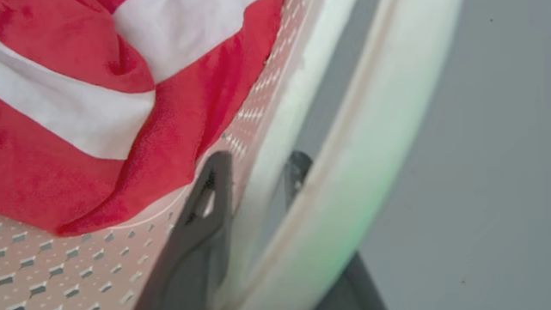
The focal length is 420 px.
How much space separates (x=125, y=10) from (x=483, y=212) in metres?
0.218

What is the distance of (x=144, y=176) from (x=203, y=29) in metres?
0.073

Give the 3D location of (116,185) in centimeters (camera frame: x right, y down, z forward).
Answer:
(-7.3, 1.4, 19.0)

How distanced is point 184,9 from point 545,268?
0.804 ft

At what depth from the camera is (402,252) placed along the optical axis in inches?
9.61

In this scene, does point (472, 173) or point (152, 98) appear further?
point (472, 173)

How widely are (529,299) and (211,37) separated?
231 mm

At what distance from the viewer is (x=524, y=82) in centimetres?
24.6

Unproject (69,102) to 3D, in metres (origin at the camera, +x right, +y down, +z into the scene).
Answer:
(-0.086, -0.022, 0.170)

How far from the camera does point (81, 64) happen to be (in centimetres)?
16.9

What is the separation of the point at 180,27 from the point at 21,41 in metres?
0.066

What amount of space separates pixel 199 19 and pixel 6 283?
0.134 metres

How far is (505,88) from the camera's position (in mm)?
245

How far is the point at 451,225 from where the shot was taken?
0.805ft

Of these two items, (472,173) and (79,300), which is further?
(472,173)

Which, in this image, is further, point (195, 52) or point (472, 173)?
point (472, 173)

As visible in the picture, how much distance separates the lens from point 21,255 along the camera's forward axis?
0.164 meters

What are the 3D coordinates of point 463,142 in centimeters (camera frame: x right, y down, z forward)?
(10.6, -0.7, 24.4)

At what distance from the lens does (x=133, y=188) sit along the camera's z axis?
7.52 inches

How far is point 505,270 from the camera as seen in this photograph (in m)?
0.249

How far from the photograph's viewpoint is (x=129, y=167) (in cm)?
19.1
